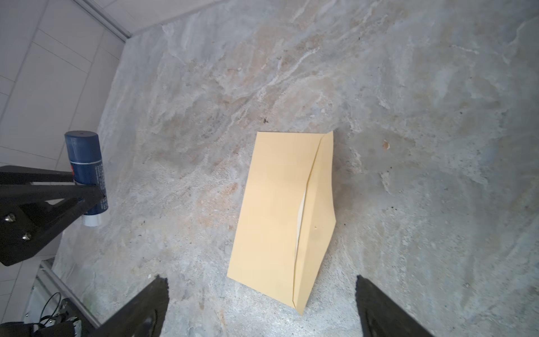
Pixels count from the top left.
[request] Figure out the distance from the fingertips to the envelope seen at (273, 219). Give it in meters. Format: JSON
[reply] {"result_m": 0.182}
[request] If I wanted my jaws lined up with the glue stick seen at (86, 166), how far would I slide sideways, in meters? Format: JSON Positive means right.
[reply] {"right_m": -0.172}
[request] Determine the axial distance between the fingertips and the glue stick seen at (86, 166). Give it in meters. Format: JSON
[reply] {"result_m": 0.117}
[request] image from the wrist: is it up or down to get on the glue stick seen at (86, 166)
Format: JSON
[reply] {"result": "up"}
